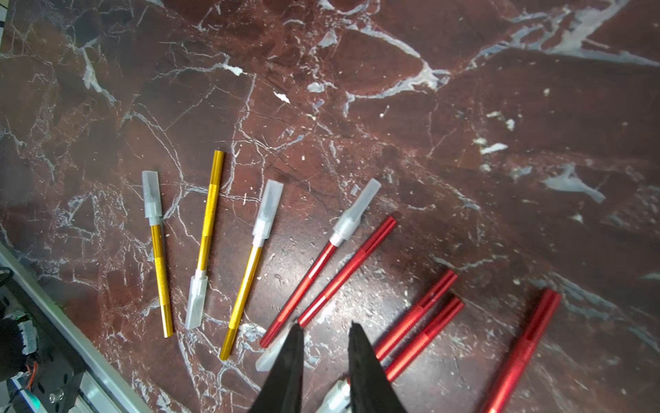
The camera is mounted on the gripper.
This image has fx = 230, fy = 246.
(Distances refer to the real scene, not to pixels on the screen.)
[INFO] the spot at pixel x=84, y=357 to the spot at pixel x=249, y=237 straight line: 0.25 meters
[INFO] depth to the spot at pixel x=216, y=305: 0.20 meters
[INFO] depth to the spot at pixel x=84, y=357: 0.25 meters
